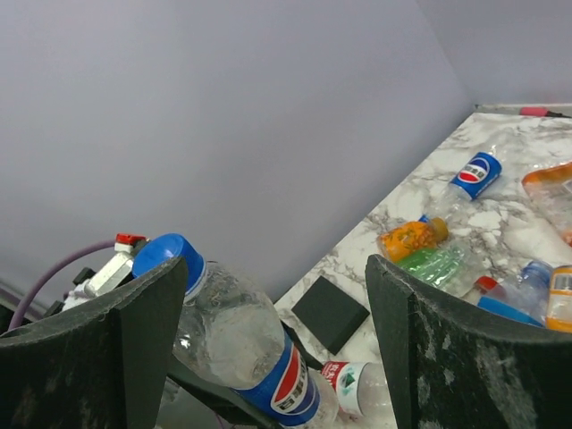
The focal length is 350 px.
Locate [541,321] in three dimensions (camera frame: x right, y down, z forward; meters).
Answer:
(0.293, 0.121, 0.401)

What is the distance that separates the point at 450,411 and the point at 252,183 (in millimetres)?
726

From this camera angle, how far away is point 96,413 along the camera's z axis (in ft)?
0.26

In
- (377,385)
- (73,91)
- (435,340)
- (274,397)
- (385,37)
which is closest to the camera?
(435,340)

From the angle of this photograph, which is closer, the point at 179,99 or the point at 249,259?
the point at 179,99

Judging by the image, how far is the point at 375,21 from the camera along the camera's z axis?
0.75 meters

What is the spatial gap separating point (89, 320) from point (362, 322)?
59.0 cm

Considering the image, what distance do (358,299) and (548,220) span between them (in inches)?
13.06

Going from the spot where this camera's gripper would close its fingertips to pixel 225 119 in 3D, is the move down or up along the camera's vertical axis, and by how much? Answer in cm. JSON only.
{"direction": "up", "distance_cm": 22.2}

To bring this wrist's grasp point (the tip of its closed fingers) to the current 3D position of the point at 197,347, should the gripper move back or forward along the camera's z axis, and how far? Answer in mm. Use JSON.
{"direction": "forward", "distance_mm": 31}

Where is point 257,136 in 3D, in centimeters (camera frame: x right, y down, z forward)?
(-6.6, -17.3, 75.3)

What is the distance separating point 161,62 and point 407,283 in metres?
0.69

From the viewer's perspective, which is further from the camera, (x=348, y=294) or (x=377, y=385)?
(x=348, y=294)

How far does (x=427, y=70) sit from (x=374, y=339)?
0.63m

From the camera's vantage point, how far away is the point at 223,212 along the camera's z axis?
78.1 cm

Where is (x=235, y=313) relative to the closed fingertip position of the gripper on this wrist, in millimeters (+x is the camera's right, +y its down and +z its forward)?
(-23, 32, 38)

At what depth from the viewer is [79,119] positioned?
2.123 ft

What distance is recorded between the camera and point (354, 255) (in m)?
0.77

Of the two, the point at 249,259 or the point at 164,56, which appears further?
the point at 249,259

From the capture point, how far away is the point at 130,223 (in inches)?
28.79

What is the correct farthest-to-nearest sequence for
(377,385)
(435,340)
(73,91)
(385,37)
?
1. (385,37)
2. (73,91)
3. (377,385)
4. (435,340)

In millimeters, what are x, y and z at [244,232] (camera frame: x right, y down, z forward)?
(-102, 36, 809)

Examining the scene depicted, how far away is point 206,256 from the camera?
0.80 metres

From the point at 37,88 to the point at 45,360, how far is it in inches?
28.70

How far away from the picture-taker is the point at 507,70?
719 mm

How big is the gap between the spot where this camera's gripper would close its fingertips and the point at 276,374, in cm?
9.5

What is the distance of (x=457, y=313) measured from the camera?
82mm
